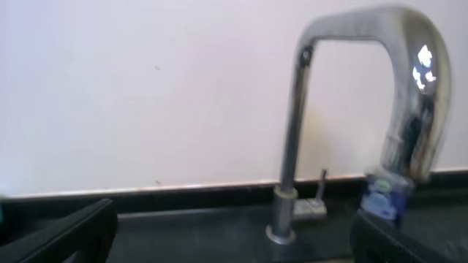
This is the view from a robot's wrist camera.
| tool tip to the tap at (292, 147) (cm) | 28 |
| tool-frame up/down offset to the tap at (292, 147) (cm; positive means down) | 11 |
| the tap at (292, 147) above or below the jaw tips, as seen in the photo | above |
